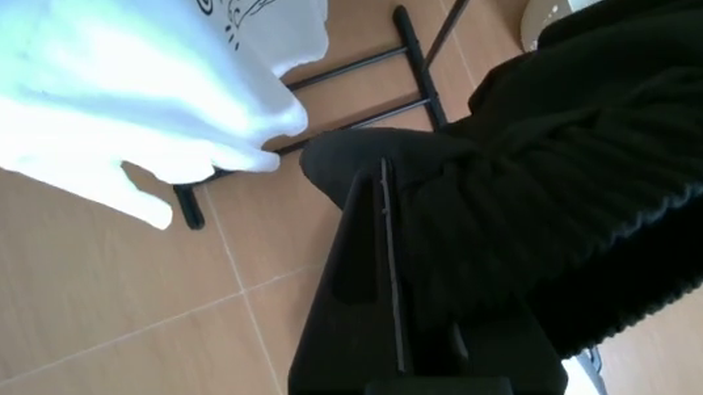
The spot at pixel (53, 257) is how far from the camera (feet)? 4.0 feet
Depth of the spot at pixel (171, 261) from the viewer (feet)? 4.0 feet
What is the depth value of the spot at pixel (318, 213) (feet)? 4.1 feet
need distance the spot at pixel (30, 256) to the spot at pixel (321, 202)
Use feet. 2.7 feet
